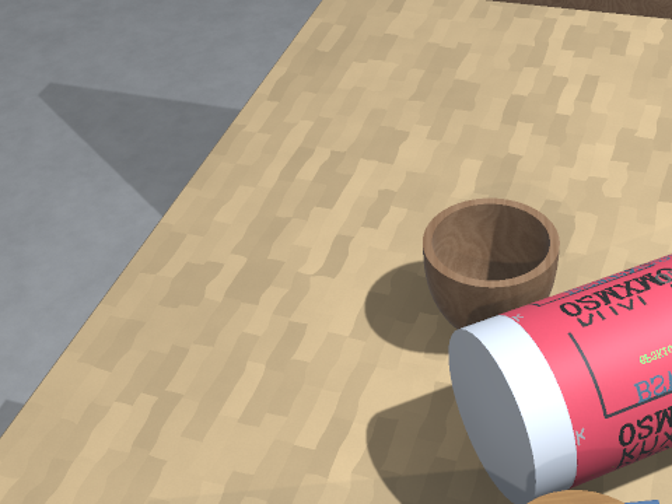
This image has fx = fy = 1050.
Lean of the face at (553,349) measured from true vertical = 78°
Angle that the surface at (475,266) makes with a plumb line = 24°
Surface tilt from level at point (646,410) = 66°
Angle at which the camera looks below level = 41°
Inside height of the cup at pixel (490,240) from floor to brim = 37mm
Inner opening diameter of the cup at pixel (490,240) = 46mm
